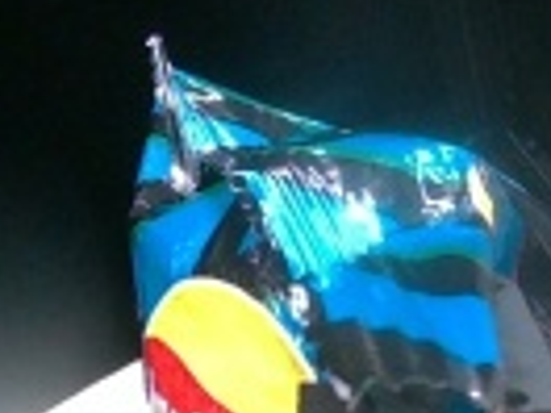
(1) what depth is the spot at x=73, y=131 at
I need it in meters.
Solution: That's 1.331 m.
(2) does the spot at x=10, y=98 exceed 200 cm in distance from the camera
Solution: no
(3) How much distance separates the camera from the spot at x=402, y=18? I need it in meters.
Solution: Looks like 1.544 m.
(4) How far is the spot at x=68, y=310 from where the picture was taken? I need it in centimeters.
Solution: Around 139.1 cm.
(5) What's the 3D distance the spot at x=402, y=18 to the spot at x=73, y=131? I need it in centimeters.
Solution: ~58.4 cm
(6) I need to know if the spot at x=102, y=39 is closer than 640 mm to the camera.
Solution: no
